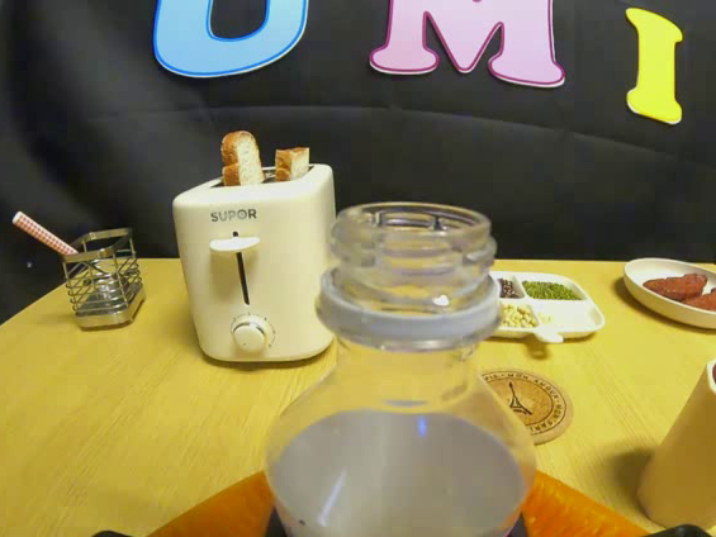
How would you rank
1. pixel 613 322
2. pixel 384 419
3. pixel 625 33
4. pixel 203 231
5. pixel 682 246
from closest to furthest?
pixel 384 419
pixel 203 231
pixel 613 322
pixel 625 33
pixel 682 246

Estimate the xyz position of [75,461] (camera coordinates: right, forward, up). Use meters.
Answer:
(-0.193, 0.197, -0.140)

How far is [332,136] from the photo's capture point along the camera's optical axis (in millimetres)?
617

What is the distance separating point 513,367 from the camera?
0.318 m

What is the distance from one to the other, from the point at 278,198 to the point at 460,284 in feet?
0.756

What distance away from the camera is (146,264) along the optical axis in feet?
1.988

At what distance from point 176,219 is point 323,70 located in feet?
1.417

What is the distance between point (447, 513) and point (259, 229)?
249 millimetres

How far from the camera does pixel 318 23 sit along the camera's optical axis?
0.551 meters

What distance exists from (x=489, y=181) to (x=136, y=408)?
0.619 metres

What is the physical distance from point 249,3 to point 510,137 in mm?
513

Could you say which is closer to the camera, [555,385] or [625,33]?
[555,385]

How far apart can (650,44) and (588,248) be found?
54.1 cm

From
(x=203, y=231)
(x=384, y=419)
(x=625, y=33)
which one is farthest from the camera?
(x=625, y=33)

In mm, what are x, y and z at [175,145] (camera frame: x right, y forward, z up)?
(-298, 599, 229)

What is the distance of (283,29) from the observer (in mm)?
550

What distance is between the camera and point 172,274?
55.7 centimetres

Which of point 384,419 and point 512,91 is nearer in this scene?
point 384,419

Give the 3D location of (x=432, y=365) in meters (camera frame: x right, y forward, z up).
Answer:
(0.014, 0.074, -0.021)

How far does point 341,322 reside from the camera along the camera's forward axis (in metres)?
0.073

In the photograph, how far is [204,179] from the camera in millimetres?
623

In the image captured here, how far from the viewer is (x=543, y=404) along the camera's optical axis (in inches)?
10.56

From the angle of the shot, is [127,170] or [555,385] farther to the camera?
[127,170]
